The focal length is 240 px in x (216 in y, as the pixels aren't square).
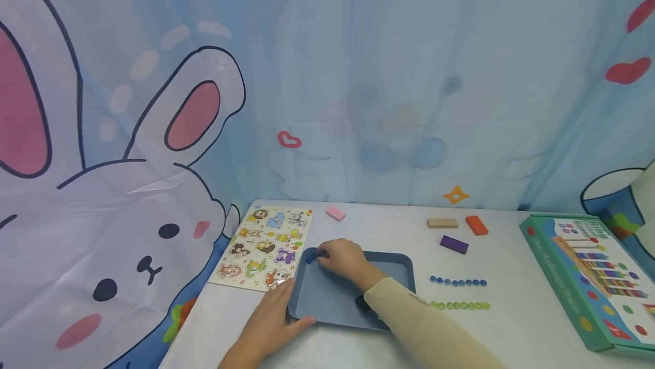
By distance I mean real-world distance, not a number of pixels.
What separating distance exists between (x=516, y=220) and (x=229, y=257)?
797 mm

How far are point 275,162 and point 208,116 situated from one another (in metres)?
0.243

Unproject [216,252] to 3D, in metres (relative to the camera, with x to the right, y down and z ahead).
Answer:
(-0.286, 0.213, 0.686)

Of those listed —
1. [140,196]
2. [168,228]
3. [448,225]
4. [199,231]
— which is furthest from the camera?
[448,225]

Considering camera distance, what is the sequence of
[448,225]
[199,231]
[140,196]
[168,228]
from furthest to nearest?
1. [448,225]
2. [199,231]
3. [168,228]
4. [140,196]

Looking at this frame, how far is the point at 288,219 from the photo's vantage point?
0.770m

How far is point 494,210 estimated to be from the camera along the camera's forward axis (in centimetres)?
70.2

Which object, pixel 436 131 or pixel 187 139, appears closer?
pixel 187 139

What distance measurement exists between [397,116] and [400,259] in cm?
37.7

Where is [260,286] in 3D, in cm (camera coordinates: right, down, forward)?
(-14.7, 28.5, 61.1)

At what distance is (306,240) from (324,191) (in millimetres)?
184

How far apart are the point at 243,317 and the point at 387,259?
370 mm

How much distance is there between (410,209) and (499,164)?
270 mm

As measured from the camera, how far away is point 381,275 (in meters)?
0.485

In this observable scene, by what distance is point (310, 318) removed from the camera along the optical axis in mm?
498

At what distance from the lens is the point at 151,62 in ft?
1.352

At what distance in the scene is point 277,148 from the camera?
699 mm

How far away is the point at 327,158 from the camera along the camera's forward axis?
2.265 ft

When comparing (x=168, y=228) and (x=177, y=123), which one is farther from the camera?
(x=168, y=228)

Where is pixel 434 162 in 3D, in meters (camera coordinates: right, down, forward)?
(0.299, -0.060, 0.631)

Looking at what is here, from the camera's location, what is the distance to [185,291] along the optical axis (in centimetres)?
59.5

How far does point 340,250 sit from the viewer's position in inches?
21.21
